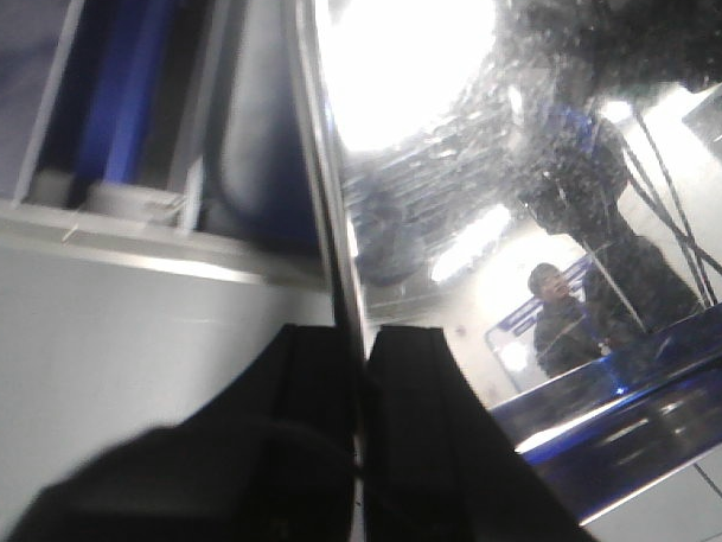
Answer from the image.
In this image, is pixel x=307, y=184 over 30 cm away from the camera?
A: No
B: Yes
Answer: A
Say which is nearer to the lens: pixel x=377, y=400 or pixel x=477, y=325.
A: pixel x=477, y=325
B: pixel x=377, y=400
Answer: B
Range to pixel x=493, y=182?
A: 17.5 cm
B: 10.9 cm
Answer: A
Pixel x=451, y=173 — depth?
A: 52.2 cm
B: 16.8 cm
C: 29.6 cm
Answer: B
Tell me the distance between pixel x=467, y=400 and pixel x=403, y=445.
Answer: 1.6 cm.
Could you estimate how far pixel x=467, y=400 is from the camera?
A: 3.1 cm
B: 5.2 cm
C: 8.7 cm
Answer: C
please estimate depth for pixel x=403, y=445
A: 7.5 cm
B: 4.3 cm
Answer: A
